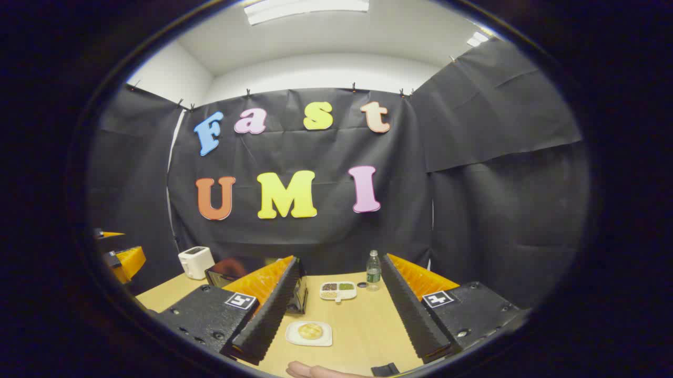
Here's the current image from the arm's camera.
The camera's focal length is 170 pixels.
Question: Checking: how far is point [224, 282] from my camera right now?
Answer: around 40.4 centimeters

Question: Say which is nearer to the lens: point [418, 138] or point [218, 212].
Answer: point [218, 212]

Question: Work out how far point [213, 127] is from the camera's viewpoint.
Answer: around 89.0 centimeters

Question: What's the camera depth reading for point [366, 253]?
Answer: around 93.4 centimeters

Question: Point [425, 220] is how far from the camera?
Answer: around 94.7 centimeters

